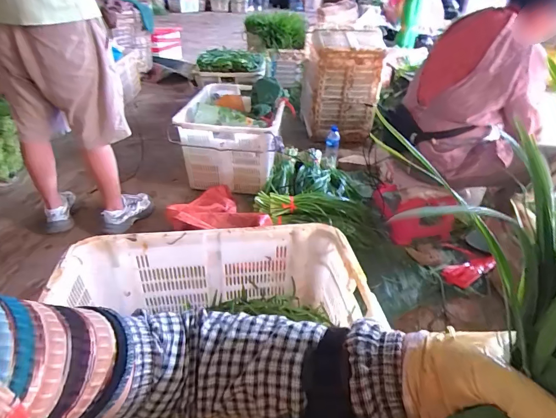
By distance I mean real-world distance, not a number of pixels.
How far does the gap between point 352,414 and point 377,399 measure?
2.2cm

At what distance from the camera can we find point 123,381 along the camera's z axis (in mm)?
256

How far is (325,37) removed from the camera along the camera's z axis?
1.97 meters

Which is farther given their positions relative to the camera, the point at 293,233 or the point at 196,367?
the point at 293,233

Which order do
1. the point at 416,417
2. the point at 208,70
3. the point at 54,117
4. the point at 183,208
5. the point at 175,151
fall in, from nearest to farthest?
the point at 416,417 < the point at 54,117 < the point at 183,208 < the point at 175,151 < the point at 208,70

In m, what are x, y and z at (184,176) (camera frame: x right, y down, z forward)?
(-0.471, -0.162, 1.757)

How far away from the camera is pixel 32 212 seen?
1.44 meters

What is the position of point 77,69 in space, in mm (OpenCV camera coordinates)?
(-576, -399, 1001)

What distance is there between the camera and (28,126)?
45.52 inches

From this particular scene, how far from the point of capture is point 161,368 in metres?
0.29

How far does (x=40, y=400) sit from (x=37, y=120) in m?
1.20

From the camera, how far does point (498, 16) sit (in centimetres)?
116.7

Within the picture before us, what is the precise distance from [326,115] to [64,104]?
141.2 centimetres

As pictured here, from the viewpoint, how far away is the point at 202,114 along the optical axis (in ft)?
4.86

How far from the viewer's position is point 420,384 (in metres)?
0.25

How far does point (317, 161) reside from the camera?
1.74 metres

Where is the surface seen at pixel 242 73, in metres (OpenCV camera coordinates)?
(-0.216, -0.810, 2.097)

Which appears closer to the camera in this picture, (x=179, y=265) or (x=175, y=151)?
(x=179, y=265)

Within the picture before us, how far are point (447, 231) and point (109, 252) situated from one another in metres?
1.22

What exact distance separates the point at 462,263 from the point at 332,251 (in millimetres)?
705

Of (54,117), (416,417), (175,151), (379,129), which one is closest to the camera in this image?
(416,417)

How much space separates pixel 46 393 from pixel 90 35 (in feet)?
3.50

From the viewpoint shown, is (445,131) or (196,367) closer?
(196,367)
